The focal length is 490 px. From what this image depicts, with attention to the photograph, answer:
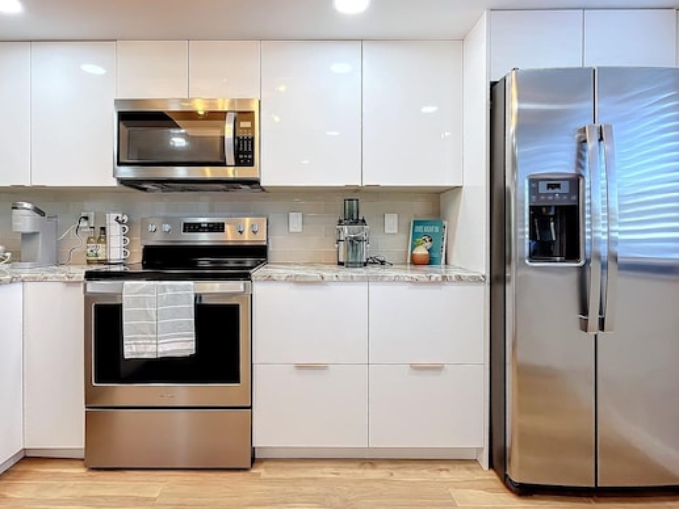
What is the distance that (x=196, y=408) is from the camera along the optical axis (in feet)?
6.98

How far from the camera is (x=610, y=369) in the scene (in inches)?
77.7

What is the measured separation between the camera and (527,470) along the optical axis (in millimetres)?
1975

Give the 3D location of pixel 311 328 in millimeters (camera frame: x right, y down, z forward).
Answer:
(-126, 336, 2186)

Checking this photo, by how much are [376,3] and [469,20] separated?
18.5 inches

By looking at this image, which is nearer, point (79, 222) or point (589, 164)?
point (589, 164)

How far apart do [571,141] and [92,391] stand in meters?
2.27

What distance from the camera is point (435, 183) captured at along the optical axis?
8.19ft

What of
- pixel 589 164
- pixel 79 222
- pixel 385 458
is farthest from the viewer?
pixel 79 222

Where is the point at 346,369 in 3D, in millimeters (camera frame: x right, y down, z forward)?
(27, 521, 2195)

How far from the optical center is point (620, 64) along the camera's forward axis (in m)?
2.22

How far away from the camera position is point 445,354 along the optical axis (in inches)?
87.2

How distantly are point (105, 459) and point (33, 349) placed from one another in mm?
594

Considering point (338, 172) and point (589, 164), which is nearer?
point (589, 164)

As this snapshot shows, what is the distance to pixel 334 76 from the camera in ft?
8.08

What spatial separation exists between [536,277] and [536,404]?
509 mm

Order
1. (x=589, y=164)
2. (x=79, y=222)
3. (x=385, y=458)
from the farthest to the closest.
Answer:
(x=79, y=222)
(x=385, y=458)
(x=589, y=164)

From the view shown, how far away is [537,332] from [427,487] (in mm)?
784

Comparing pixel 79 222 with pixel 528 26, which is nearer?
pixel 528 26

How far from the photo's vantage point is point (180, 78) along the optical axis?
95.7 inches

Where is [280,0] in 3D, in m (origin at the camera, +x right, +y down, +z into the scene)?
(-0.25, -1.06, 2.05)

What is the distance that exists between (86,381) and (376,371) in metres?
1.30

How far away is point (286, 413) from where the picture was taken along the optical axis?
218 cm
